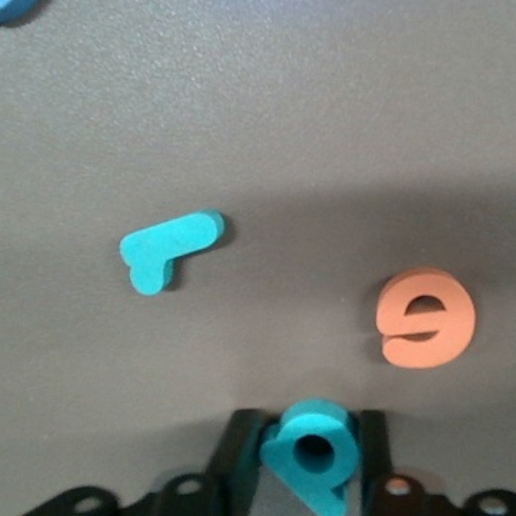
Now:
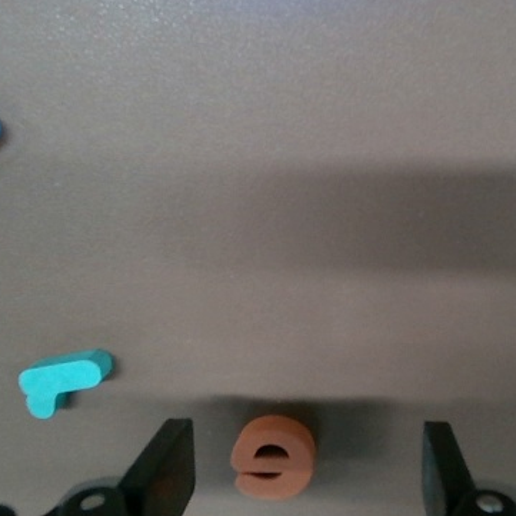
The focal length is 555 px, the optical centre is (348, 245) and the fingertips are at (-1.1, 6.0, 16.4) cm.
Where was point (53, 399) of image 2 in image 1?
[161, 268]
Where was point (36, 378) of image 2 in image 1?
[141, 242]
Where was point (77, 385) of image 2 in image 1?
[189, 246]
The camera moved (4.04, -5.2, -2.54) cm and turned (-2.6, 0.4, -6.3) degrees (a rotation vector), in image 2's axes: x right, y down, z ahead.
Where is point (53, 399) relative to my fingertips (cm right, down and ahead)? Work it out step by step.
Match in image 1: (161, 268)
Lens distortion: small
Corrected for the turn = (161, 268) rotated by (2.6, -0.4, 6.3) degrees = (157, 222)
Shift in y = 222 - 399 = -177 px
Pixels from centre = 222 - 245 = -23 px
Depth = (focal length * move down - pixels from centre * move ahead) / shift = (555 * (-5.2) - (-23) * (-2.54)) / (-177) = (-2886 - 58.42) / (-177) = -2944.42 / (-177) = 16.6 cm
Right of the camera = (x - centre x) * depth / focal length = (53 - 348) * 16.6 / 555 = -8.8 cm
Down from the camera = (y - centre y) * depth / focal length = (399 - 245) * 16.6 / 555 = 4.6 cm
Offset = (right, down, depth) - fingertips = (-8.8, 4.6, 16.6) - (-1.1, 6.0, 16.4) = (-7.7, -1.4, 0.2) cm
Between the fingers? no
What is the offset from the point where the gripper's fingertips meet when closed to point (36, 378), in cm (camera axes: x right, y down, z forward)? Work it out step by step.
Match in image 1: (141, 242)
Lens distortion: small
Corrected for the turn = (141, 242) rotated by (2.6, -0.4, 6.3) degrees = (139, 194)
Shift in y = 194 - 378 = -184 px
Pixels from centre = 194 - 245 = -51 px
Depth = (focal length * move down - pixels from centre * move ahead) / shift = (555 * (-5.2) - (-51) * (-2.54)) / (-184) = (-2886 - 129.54) / (-184) = -3015.54 / (-184) = 16.4 cm
Right of the camera = (x - centre x) * depth / focal length = (36 - 348) * 16.4 / 555 = -9.2 cm
Down from the camera = (y - centre y) * depth / focal length = (378 - 245) * 16.4 / 555 = 3.9 cm
Offset = (right, down, depth) - fingertips = (-9.2, 3.9, 16.4) - (-1.1, 6.0, 16.4) = (-8.1, -2.1, 0.0) cm
Between the fingers? no
